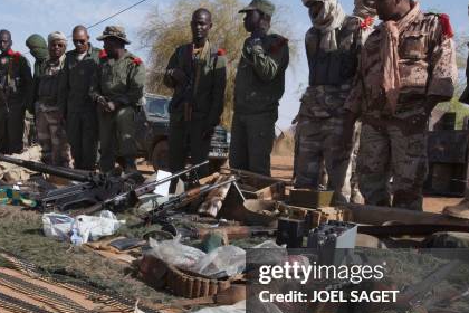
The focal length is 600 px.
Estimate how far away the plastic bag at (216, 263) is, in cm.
404.7
